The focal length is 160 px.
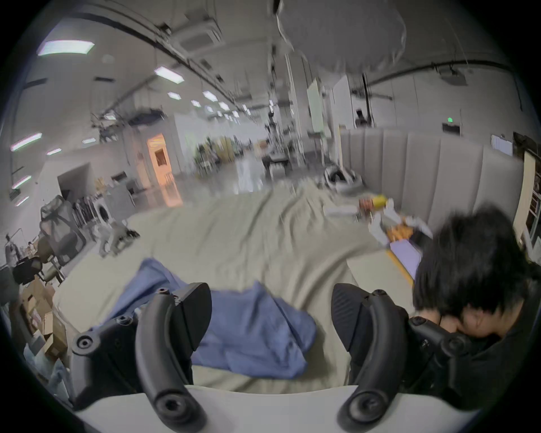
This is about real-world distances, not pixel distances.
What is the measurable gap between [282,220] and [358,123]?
5.03 m

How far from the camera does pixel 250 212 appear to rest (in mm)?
793

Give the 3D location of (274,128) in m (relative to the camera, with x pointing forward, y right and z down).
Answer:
(3.734, 0.102, -2.261)

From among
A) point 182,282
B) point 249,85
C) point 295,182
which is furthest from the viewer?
point 249,85

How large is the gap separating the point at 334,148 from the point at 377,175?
11.119 ft

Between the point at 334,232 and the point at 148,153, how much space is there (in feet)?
28.21

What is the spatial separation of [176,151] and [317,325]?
315.93 inches

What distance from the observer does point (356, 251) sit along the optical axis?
430 millimetres

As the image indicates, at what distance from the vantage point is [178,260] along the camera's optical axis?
1.694ft

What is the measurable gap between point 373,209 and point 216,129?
25.390 feet

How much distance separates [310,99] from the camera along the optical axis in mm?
3672

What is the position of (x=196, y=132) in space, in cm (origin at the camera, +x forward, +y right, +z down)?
(627.9, -341.9, -389.1)

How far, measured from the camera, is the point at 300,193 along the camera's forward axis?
90.2 cm

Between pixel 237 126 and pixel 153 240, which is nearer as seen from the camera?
pixel 153 240

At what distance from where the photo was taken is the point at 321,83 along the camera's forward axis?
4.77 m

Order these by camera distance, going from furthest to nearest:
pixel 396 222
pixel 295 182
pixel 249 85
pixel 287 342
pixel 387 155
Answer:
pixel 249 85
pixel 295 182
pixel 387 155
pixel 396 222
pixel 287 342

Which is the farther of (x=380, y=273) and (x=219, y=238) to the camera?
(x=219, y=238)

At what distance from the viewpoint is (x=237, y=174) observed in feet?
15.41

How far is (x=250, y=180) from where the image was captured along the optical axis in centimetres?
370.9

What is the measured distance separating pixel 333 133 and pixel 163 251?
155.91 inches

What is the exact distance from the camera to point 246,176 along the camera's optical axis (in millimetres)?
4136

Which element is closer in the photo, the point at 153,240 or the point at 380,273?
the point at 380,273

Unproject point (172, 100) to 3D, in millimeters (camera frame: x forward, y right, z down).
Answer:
(5285, -4583, -5444)
